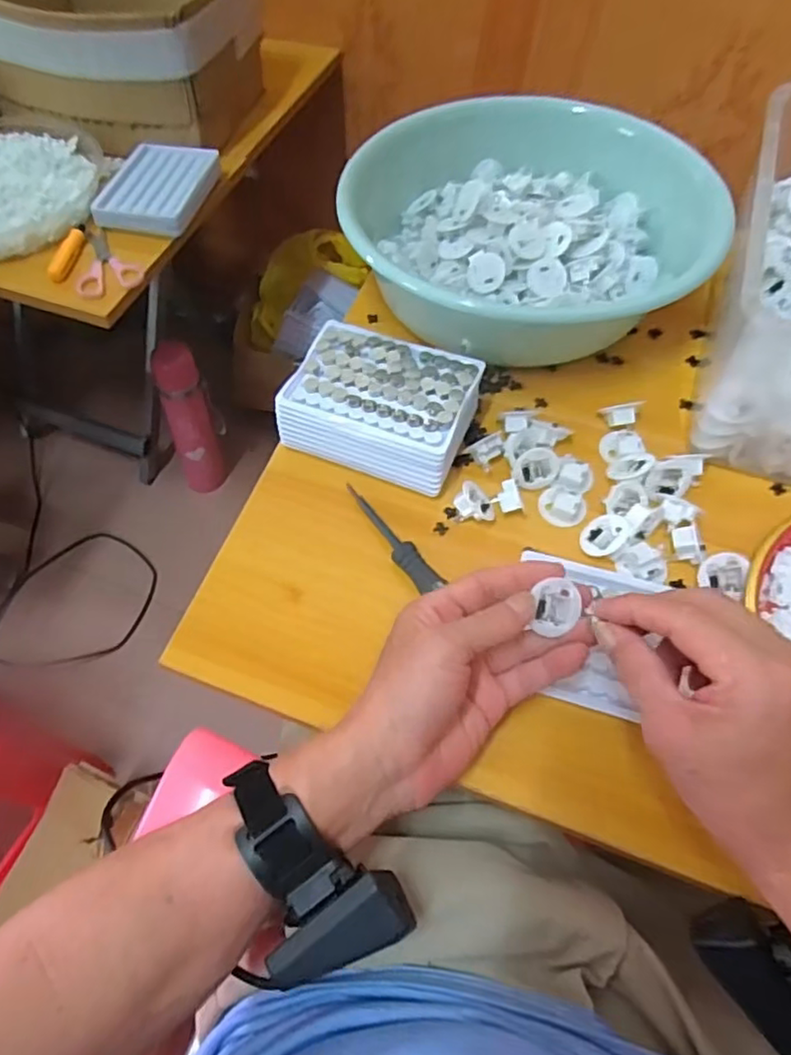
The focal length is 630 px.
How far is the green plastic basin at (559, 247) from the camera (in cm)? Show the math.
Endpoints: (337, 220), (735, 220)
Real span ≈ 35.8 cm
Apparent span = 735 − 337 = 398 px
Depth = focal length × real span ÷ apparent span = 630 × 35.8 ÷ 398 = 56.7 cm
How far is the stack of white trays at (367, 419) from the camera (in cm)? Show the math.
Endpoints: (285, 381), (462, 443)
Real span ≈ 14.5 cm
Apparent span = √((462 − 285)² + (443 − 381)²) = 188 px
Depth = focal length × real span ÷ apparent span = 630 × 14.5 ÷ 188 = 48.6 cm
